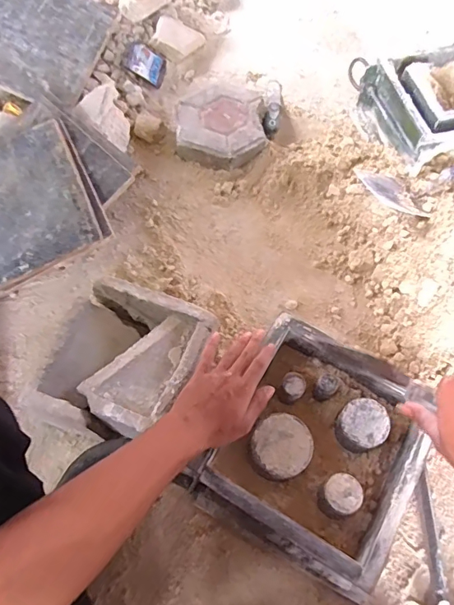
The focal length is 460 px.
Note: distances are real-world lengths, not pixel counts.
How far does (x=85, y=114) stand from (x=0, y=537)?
2.435 feet

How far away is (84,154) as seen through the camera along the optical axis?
81.9cm

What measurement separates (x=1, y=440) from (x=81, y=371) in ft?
1.004

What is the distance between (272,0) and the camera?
1.146 metres

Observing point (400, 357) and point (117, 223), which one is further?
point (117, 223)

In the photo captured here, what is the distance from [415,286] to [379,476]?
12.38 inches

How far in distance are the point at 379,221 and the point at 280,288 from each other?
21.9cm

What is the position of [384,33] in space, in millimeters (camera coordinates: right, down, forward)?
(372, -635, 1085)

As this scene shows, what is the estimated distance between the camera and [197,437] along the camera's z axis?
19.57 inches

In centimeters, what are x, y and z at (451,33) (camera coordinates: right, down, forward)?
(53.2, -63.6, 108.6)

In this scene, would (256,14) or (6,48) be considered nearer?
(6,48)

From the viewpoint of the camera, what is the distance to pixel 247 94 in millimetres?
906

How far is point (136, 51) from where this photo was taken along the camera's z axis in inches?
38.19

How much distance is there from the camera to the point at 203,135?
2.885ft

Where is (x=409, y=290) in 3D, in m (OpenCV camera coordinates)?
(0.298, -0.019, 0.748)

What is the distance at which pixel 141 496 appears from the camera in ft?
1.263

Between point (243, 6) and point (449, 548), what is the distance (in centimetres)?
120.8

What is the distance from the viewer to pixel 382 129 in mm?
908

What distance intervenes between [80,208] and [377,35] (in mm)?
824

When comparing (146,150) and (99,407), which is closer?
(99,407)

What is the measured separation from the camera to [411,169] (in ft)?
2.713

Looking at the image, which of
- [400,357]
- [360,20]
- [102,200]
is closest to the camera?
[400,357]

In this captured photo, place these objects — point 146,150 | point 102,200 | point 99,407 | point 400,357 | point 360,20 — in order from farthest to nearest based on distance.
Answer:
point 360,20 > point 146,150 > point 102,200 > point 400,357 > point 99,407
